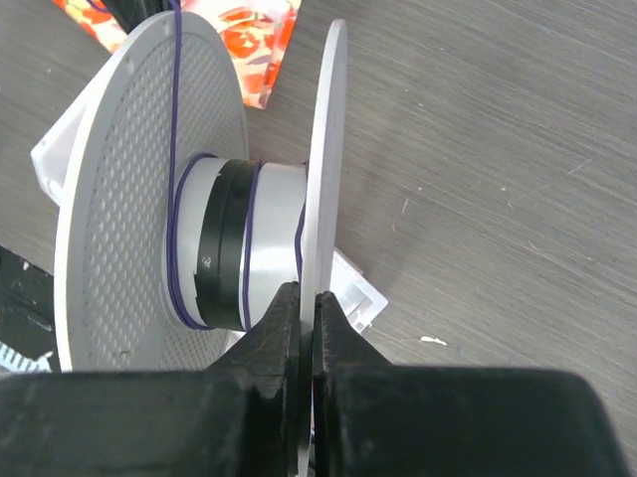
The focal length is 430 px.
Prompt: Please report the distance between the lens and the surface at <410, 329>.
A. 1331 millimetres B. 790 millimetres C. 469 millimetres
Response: C

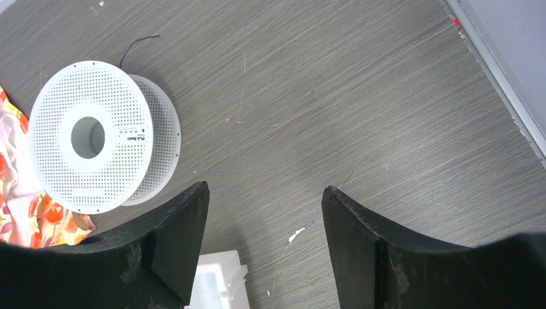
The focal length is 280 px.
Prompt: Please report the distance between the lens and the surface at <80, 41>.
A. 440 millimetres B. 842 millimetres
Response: A

